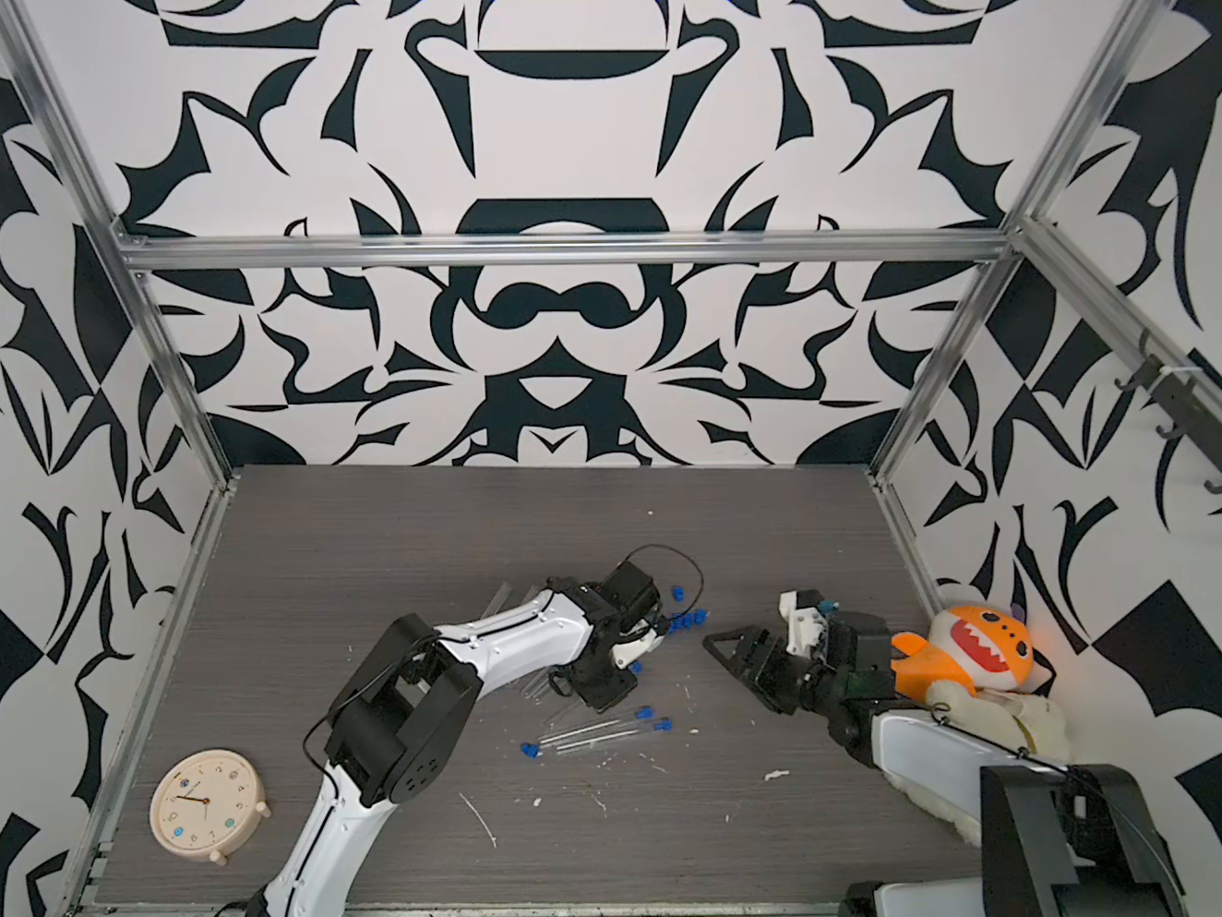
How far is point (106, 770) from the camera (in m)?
0.94
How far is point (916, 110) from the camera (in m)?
0.85
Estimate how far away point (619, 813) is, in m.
0.86
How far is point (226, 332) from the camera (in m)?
1.08
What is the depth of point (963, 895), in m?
0.54
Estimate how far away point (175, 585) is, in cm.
114.1
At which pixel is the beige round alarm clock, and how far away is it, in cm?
(209, 803), 83.8 cm
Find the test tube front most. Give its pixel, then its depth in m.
(664, 725), 0.930 m
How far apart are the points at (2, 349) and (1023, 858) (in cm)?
103.1
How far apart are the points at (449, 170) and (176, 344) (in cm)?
51.9
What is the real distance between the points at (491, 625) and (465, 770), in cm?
35.7
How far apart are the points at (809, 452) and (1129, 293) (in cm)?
51.8
